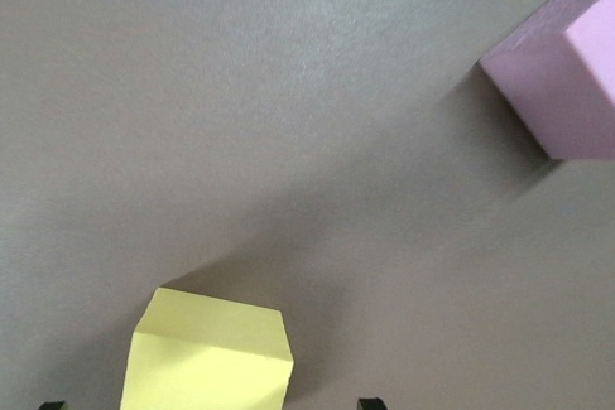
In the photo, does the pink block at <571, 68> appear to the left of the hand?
no
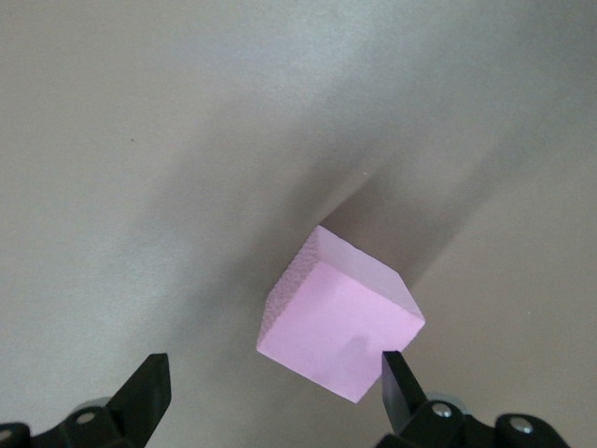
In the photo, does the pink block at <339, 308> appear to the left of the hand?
no
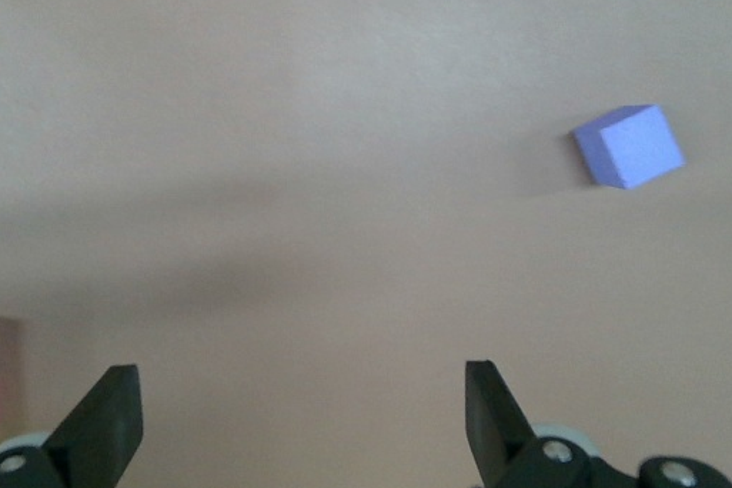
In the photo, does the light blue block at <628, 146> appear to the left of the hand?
no
